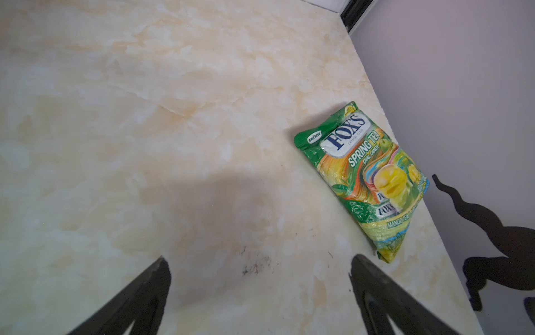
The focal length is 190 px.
the green-yellow snack packet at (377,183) lateral offset from the fingertips (cm; use signs: + is right) = +14
forward end effector travel left to the green-yellow snack packet (cm) = 11
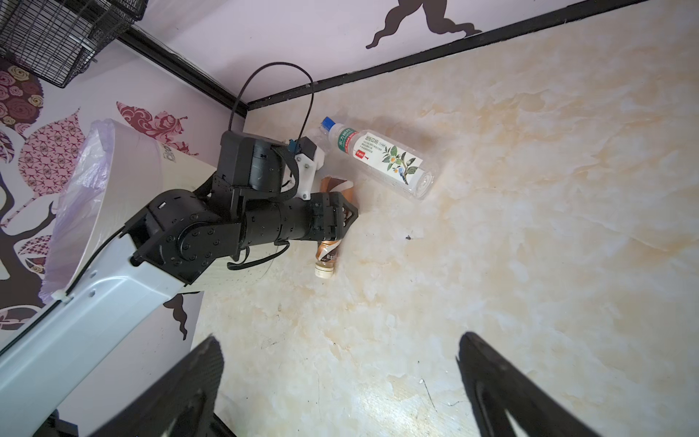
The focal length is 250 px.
the bottle at (391,161) lateral offset from the fingertips (cm; positive means right) = +8
forward end effector travel left to the bottle at (391,161) (cm) = 28
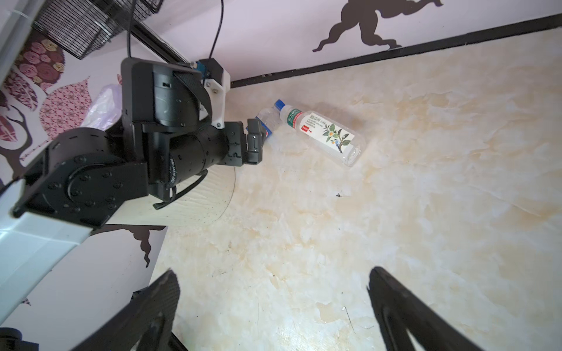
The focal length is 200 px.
the bottle at (336,139) lateral offset from the fingertips (cm; positive means right) = +12
forward end effector travel left to the bottle at (336,139) (cm) = 28
